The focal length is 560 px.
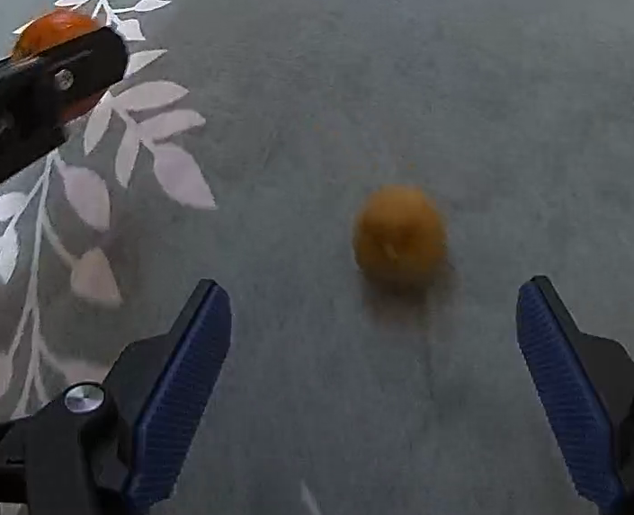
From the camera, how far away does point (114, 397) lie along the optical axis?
0.278 ft

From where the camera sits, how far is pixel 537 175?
0.166 meters

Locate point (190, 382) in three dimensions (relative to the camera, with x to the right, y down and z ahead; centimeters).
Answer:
(-2.3, 2.3, 9.8)

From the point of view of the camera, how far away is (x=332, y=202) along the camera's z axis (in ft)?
0.599

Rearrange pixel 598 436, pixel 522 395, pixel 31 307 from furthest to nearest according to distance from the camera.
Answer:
1. pixel 31 307
2. pixel 522 395
3. pixel 598 436

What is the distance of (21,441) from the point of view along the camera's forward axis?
7.7 centimetres

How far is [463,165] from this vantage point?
176 mm

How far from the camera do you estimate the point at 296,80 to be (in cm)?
21.5

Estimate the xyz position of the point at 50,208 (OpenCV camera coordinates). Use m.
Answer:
(-0.111, -0.016, 0.212)

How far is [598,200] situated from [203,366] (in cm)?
12.6

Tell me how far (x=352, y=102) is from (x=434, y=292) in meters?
0.084

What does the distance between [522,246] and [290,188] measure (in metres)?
0.080

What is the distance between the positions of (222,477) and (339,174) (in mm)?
106

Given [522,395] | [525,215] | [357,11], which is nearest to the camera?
[522,395]

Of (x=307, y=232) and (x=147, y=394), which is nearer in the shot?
(x=147, y=394)

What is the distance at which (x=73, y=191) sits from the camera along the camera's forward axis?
0.213 meters

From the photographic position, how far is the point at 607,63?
18.0cm

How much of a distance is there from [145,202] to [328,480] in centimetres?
12.0

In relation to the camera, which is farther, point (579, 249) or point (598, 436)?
point (579, 249)

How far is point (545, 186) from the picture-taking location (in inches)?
6.44

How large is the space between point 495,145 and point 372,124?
4.5 centimetres

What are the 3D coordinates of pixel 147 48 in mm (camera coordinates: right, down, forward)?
(-86, -100, 253)

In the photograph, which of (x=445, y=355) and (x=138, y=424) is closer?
(x=138, y=424)
